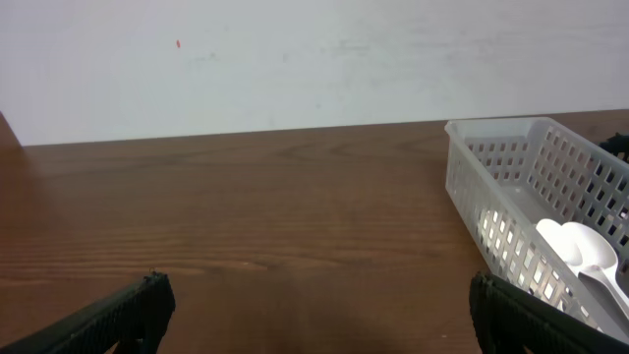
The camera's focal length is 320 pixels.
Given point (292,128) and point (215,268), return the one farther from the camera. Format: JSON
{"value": "point (292,128)"}
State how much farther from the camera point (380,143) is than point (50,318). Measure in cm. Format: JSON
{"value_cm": 26.3}
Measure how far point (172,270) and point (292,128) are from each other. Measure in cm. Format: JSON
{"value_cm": 35.8}
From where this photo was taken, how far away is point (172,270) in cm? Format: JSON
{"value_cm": 32.5}
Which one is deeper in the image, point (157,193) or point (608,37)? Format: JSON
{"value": "point (608,37)"}
